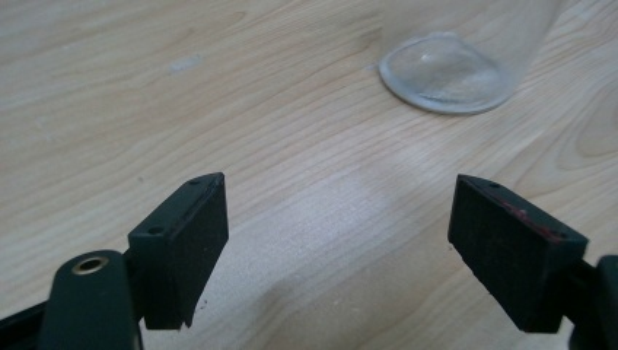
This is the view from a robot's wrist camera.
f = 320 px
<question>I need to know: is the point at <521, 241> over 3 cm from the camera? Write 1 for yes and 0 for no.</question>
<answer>1</answer>
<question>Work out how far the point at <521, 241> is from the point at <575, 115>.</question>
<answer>13.9 cm</answer>
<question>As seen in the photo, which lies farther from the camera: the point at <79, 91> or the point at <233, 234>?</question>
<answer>the point at <79, 91></answer>
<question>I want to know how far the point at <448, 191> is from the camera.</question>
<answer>14.2 cm</answer>
